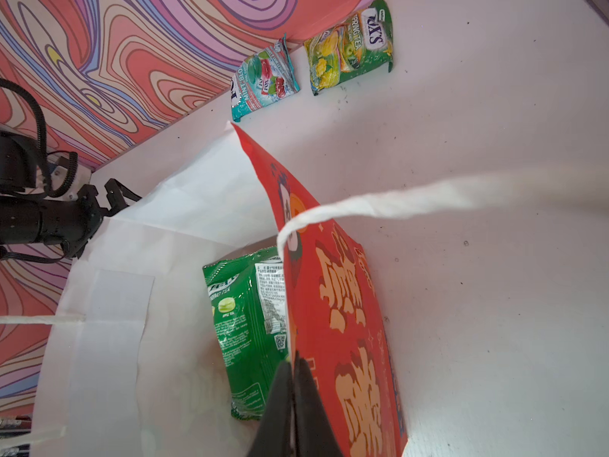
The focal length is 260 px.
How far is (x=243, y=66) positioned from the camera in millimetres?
513

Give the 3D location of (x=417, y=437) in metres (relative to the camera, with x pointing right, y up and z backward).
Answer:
(0.118, -0.205, -0.277)

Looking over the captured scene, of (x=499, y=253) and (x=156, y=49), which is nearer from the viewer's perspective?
(x=499, y=253)

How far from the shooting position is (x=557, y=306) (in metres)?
0.266

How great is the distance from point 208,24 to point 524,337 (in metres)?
0.689

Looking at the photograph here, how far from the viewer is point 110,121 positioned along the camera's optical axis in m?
0.673

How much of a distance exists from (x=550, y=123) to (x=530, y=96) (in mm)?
43

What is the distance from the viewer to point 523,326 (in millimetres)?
271

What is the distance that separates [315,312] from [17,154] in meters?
0.405

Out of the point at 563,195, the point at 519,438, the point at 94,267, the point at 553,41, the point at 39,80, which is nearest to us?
the point at 94,267

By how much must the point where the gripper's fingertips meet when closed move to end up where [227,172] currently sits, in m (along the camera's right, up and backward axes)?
(-0.038, 0.081, -0.053)

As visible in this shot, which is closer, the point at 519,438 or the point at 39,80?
the point at 519,438

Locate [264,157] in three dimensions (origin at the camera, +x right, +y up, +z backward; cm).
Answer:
(-2.0, 3.3, -12.5)

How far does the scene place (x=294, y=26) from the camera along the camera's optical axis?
537 millimetres

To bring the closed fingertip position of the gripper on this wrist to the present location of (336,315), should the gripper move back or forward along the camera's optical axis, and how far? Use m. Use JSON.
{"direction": "forward", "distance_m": 0.043}

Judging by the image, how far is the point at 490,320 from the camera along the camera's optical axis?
283 millimetres

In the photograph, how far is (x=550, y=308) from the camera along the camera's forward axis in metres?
0.268

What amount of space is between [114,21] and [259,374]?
663 millimetres

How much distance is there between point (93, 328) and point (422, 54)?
52.2 cm

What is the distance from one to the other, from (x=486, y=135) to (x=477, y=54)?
0.408ft

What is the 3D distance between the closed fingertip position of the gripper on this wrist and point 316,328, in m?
0.022

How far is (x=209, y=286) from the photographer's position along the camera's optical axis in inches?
8.86

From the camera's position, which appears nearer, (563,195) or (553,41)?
(563,195)

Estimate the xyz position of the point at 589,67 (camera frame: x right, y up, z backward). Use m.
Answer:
(0.325, 0.173, -0.317)

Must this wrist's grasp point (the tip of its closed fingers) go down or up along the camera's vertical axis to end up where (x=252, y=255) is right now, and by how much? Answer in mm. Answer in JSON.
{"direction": "up", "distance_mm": 28}

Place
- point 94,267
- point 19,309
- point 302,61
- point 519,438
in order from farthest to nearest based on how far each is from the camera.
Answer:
point 19,309, point 302,61, point 519,438, point 94,267

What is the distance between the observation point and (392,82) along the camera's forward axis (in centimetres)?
41.8
